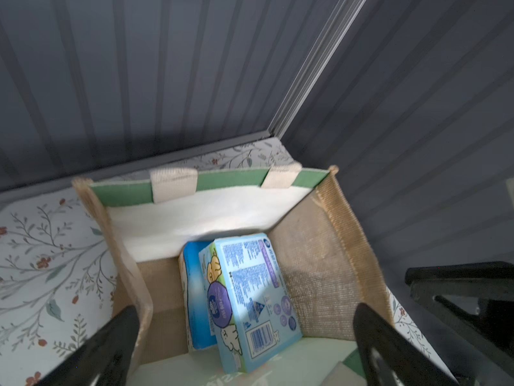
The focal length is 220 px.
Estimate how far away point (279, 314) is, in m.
0.274
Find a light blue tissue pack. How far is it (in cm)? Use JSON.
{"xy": [252, 316], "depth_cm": 25.1}
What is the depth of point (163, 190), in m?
0.186
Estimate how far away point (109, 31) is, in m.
0.262
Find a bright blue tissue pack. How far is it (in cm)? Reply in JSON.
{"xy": [201, 335], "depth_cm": 27.4}
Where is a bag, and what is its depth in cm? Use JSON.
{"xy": [289, 202], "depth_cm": 28.7}
